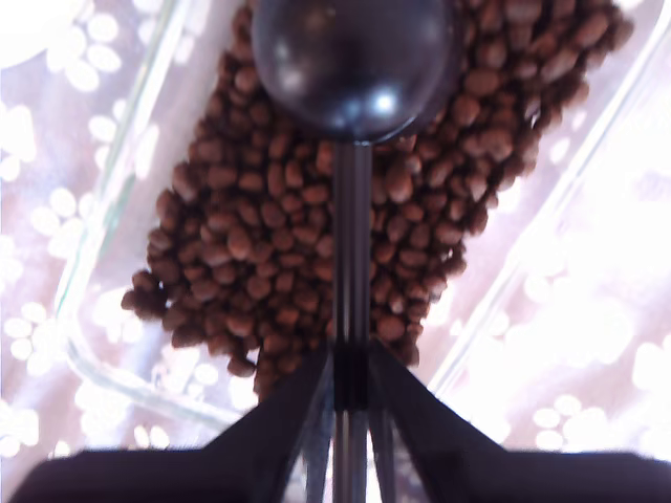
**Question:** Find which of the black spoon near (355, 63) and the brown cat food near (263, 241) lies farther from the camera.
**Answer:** The brown cat food

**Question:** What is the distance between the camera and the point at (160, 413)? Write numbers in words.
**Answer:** Two hundred twenty-two millimetres

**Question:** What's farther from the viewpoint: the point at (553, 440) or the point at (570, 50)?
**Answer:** The point at (553, 440)

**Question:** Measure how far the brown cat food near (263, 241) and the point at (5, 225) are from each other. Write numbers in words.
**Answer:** One hundred twenty-three millimetres

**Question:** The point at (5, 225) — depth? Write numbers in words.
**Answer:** One hundred ninety-eight millimetres

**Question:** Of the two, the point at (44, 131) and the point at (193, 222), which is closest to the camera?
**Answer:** The point at (193, 222)

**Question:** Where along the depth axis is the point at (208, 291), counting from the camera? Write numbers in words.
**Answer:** One hundred sixty-one millimetres

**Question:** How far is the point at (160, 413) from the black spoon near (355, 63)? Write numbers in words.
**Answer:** One hundred ninety millimetres

